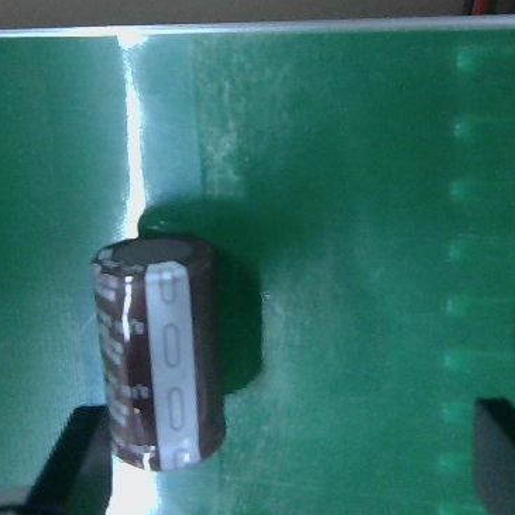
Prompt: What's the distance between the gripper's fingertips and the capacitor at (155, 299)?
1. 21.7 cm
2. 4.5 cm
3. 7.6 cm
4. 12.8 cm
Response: 2. 4.5 cm

